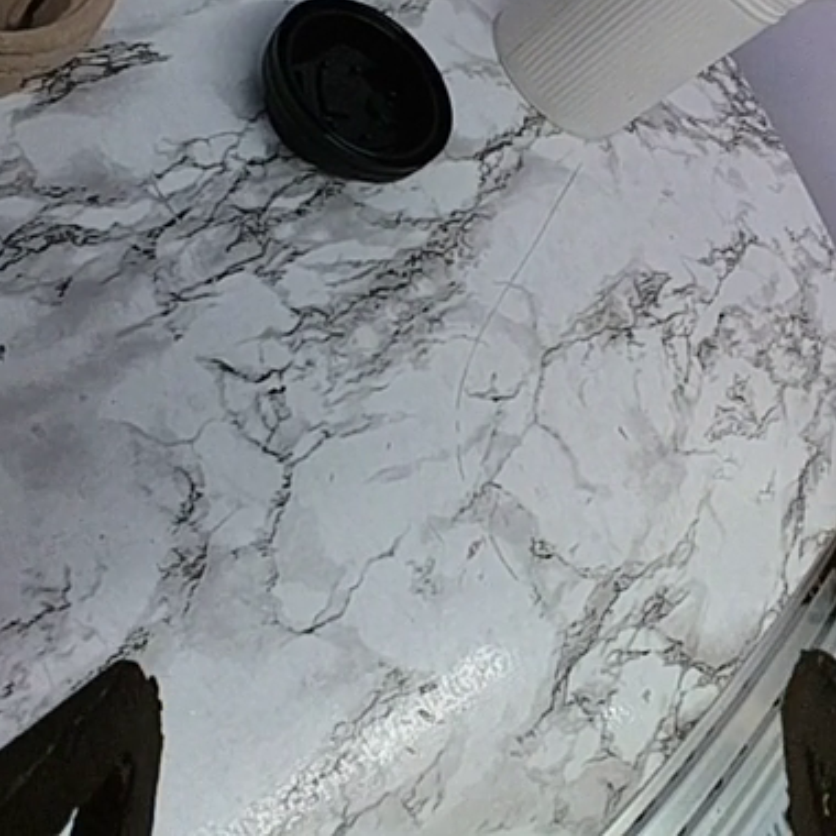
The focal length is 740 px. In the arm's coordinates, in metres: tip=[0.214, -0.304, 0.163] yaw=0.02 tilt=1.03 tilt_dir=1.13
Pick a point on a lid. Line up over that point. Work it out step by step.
Lid: pixel (353, 89)
Spot straight below the gripper: (177, 665)
Gap right in the picture ≈ 0.042 m
Gap up in the picture ≈ 0.243 m
Picture right, in the arm's axes = (cos(yaw), sin(yaw)) = (cos(0.02), sin(0.02)) = (1.000, 0.020)
Picture up, in the arm's axes = (-sin(yaw), cos(yaw)) = (-0.020, 1.000)
Move = gap right * picture right + gap up * picture up = 0.042 * (1.000, 0.020) + 0.243 * (-0.020, 1.000) = (0.037, 0.244) m
Goal = tip + move = (0.214, -0.304) + (0.037, 0.244) = (0.251, -0.060) m
Distance to move = sqrt(0.037^2 + 0.244^2) = 0.247 m
Lined up to begin with (within 0.02 m)? 0.247 >= 0.02, so no
